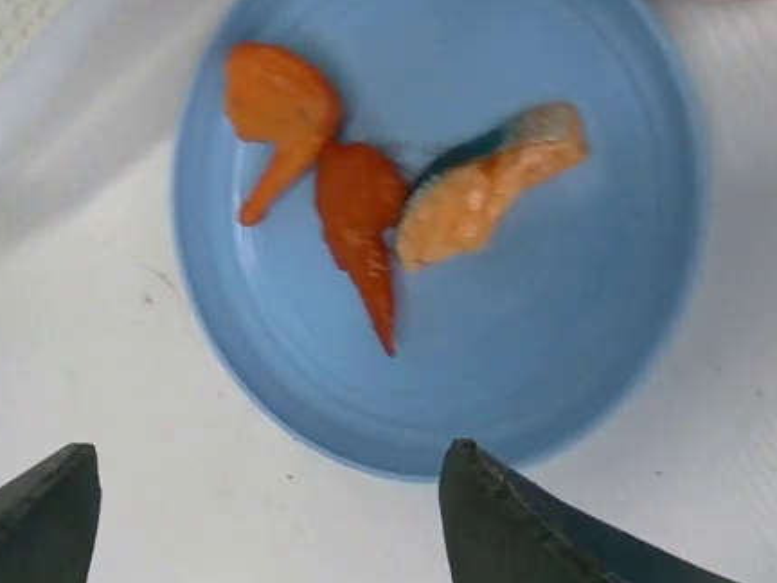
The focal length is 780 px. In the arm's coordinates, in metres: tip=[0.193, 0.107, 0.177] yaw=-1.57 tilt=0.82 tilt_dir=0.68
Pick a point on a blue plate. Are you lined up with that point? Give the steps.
Blue plate: at (463, 22)
Where the gripper would land if lowered vertically: (524, 309)
Gap right in the image ≈ -0.028 m
Gap up in the image ≈ 0.098 m
Image right, in the arm's axes = (cos(yaw), sin(yaw)) = (cos(-1.57), sin(-1.57)) = (0.001, -1.000)
Image up, in the arm's axes = (-sin(yaw), cos(yaw)) = (1.000, 0.001)
Move = gap right × image right + gap up × image up = -0.028 × (0.001, -1.000) + 0.098 × (1.000, 0.001) = (0.098, 0.028) m
Target = tip + move = (0.193, 0.107) + (0.098, 0.028) = (0.291, 0.135) m
Distance to move = √(0.098² + 0.028²) = 0.102 m
Lined up (within 0.02 m)? 0.102 ≥ 0.02, so no
